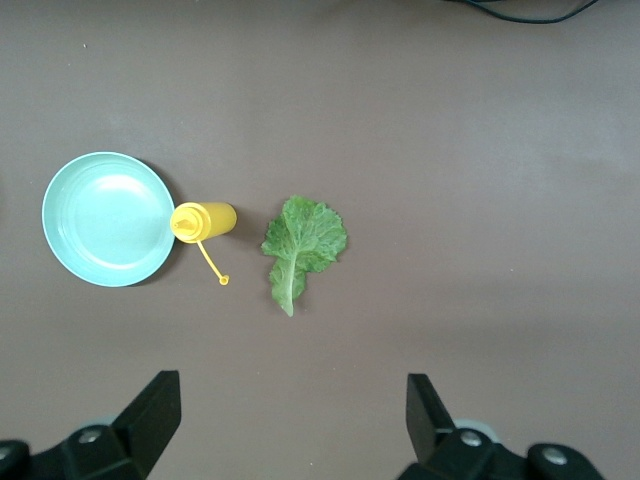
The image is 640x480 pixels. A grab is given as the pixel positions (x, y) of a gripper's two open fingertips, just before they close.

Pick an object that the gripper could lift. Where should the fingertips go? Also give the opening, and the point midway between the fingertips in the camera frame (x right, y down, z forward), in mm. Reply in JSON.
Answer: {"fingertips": [[176, 201], [223, 257]], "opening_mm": 87, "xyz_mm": [-147, -15, 464]}

